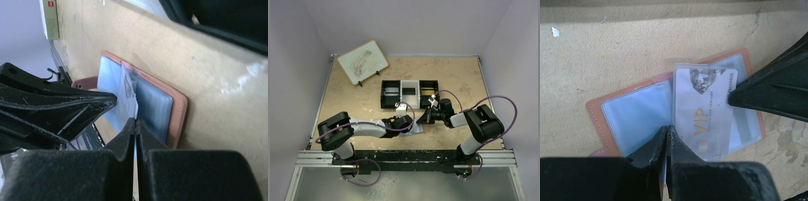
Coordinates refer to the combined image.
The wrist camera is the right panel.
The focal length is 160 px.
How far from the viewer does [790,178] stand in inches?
8.40

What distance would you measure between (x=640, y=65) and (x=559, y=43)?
0.063 m

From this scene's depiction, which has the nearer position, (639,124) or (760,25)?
(639,124)

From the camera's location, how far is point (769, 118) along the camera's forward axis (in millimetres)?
190

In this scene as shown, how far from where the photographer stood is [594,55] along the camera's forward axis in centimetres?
13.2

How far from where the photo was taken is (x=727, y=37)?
16.3 centimetres

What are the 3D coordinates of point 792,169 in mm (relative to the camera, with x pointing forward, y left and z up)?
(212, -154, -89)

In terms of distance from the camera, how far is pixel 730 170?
1.24 inches

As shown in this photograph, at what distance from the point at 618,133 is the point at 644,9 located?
0.110 metres

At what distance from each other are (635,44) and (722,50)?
0.278 ft

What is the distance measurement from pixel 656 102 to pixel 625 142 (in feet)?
0.149

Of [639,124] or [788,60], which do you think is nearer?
[788,60]

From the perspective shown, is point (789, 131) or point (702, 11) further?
point (789, 131)

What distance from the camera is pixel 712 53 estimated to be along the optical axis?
16.1cm

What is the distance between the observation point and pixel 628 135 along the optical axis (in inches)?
5.81

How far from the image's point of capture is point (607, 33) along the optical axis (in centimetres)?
13.3

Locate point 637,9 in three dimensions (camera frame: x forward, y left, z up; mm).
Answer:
(137, 33, 78)
